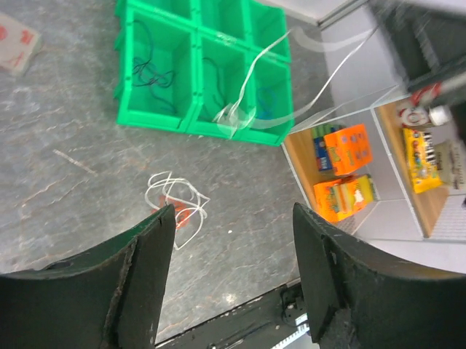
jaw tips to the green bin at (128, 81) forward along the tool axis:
29.8 cm
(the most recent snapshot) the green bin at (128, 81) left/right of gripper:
left
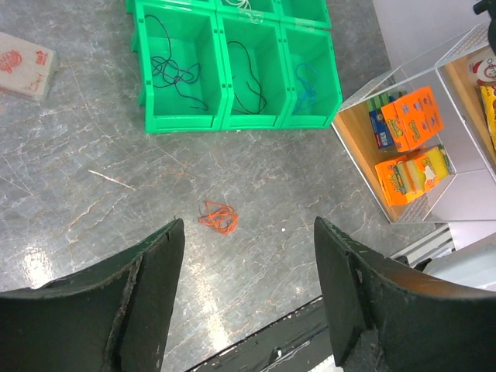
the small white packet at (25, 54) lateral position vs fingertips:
left: 29.3 cm
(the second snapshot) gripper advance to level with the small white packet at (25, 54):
30.6 cm
